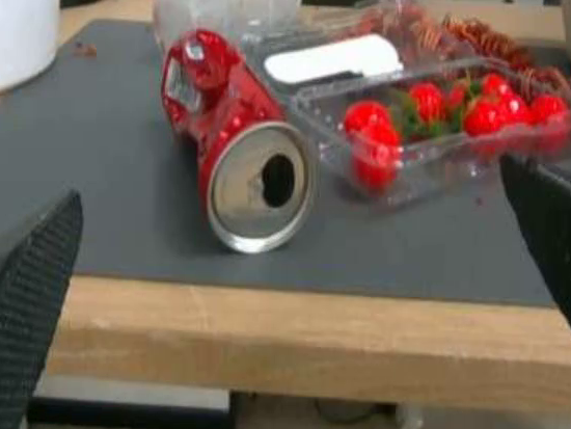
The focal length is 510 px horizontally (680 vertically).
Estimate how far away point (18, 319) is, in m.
0.090
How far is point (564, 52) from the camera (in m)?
0.575
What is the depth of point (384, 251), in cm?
25.5
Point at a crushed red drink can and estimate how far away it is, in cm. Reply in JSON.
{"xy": [254, 161], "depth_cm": 23.5}
